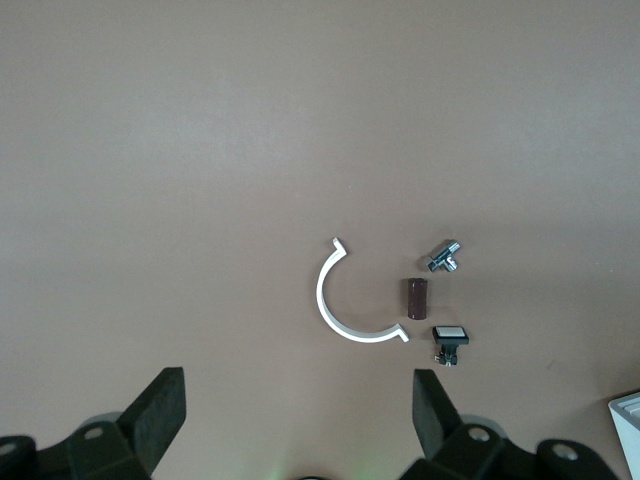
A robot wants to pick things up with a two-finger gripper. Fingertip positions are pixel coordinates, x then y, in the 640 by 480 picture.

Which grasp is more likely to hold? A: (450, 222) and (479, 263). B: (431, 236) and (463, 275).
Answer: B

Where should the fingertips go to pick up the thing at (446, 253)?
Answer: [[433, 245], [458, 272]]

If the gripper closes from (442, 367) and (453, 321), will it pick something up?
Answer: Yes

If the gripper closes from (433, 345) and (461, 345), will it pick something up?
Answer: Yes

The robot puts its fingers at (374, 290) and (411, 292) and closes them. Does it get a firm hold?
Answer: No

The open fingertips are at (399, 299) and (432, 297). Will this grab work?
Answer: Yes

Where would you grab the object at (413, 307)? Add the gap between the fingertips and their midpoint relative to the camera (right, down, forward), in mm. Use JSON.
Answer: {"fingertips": [[402, 296], [430, 297]], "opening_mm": 46, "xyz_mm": [150, 84, 622]}

